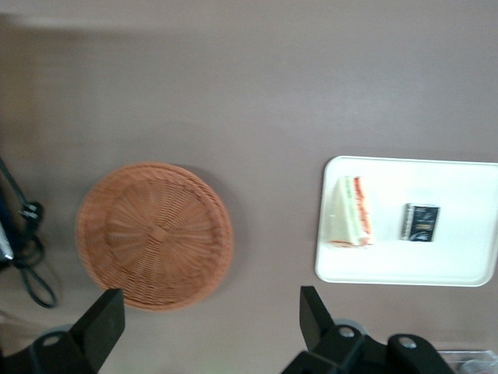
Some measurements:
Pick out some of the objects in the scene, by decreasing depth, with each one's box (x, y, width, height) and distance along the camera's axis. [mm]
1. white rectangular tray: [315, 156, 183, 131], 635 mm
2. round wicker basket: [76, 162, 157, 149], 602 mm
3. small black box: [402, 203, 38, 39], 594 mm

